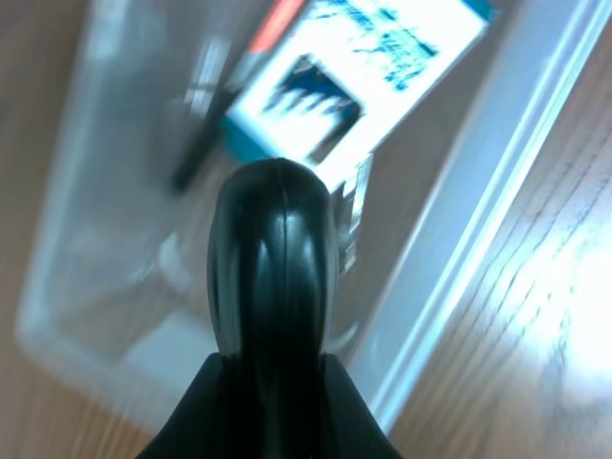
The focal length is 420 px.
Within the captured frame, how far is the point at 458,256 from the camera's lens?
0.852ft

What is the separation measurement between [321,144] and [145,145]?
5.19 inches

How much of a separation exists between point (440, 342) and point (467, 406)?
0.150ft

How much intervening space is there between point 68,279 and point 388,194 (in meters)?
0.249

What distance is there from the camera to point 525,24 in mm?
236

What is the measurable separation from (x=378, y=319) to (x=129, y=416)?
21.3cm

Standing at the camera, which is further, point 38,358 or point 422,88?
point 38,358

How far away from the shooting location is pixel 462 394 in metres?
0.272

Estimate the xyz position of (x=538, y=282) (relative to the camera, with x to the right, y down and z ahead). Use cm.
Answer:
(13.8, 3.2, 25.4)

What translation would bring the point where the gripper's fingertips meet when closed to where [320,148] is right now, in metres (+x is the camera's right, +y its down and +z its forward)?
(0.015, -0.079, 0.136)

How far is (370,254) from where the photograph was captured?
26.8 centimetres

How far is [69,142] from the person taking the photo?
29.4 centimetres

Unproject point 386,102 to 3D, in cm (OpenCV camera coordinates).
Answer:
(4.1, -6.5, 21.6)

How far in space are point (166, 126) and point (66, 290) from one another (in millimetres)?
154

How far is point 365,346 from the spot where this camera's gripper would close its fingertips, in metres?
0.194

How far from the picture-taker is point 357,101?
0.220m

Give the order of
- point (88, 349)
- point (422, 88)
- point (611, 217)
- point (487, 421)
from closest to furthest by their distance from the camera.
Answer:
point (422, 88) < point (611, 217) < point (487, 421) < point (88, 349)

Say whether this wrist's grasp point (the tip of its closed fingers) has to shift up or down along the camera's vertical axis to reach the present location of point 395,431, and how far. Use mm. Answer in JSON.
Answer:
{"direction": "down", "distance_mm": 103}

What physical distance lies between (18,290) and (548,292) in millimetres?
384

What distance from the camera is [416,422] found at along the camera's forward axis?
0.280 meters

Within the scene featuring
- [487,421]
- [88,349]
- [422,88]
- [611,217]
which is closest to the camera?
[422,88]

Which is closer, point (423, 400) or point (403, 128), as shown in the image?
point (403, 128)

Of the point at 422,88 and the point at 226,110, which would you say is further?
the point at 226,110

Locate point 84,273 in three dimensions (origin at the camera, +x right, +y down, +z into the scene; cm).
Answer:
(-17.1, 3.4, 30.7)

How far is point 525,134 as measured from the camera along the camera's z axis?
9.60 inches

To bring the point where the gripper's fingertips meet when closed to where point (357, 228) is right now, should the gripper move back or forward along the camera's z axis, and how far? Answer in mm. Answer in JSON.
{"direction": "forward", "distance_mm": 172}

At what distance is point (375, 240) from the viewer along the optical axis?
10.49 inches
